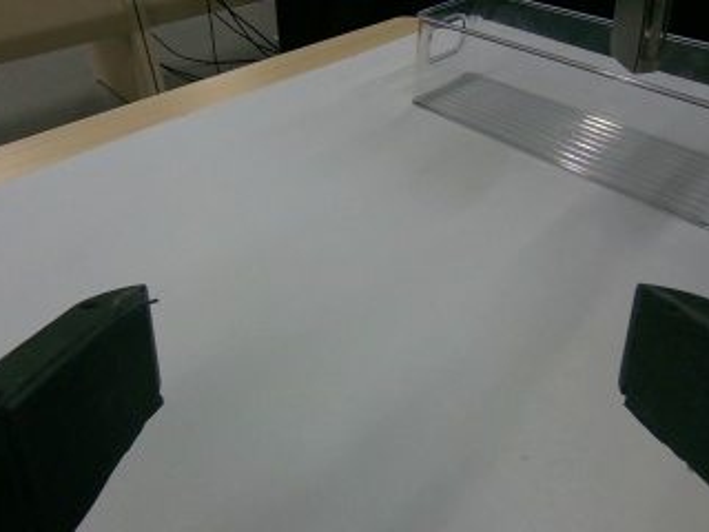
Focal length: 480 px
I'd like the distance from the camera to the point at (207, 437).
Approximately 8.0 inches
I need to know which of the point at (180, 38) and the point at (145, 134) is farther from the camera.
The point at (180, 38)
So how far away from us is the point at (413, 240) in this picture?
Approximately 11.8 inches
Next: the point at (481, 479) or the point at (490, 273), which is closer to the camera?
The point at (481, 479)
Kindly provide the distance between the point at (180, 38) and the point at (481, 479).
Approximately 91.6 inches
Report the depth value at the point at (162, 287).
Approximately 10.4 inches
